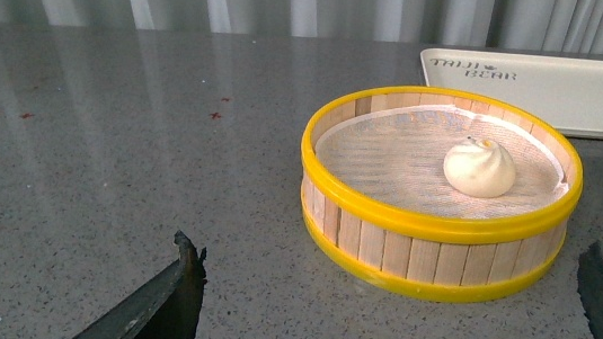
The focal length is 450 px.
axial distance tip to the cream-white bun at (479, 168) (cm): 22.5
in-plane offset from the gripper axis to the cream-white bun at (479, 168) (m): right by 0.094, then down by 0.100
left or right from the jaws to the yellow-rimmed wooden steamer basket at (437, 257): right
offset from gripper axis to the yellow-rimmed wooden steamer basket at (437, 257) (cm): right by 4.8, then down by 11.5
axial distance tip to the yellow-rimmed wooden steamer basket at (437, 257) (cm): 13.8
